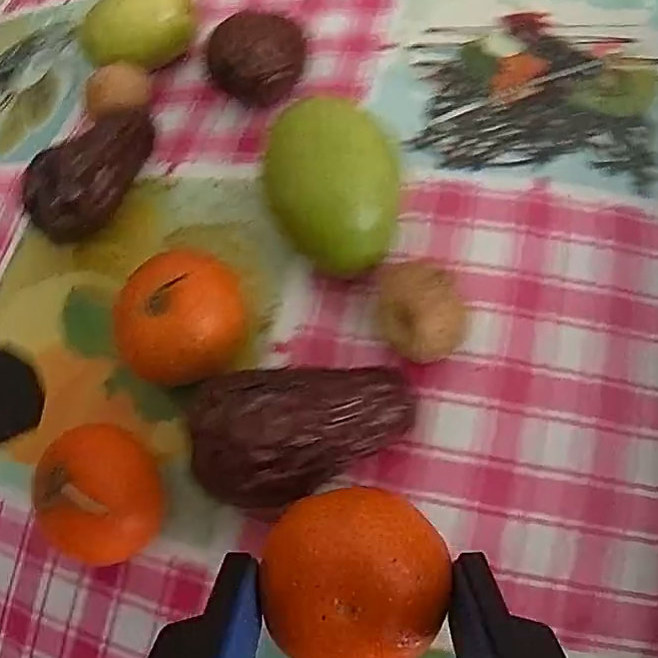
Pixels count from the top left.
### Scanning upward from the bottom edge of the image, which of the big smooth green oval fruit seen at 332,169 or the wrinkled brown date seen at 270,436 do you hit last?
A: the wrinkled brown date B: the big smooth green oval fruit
B

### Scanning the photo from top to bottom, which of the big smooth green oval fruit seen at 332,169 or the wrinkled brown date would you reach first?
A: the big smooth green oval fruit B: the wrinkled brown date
A

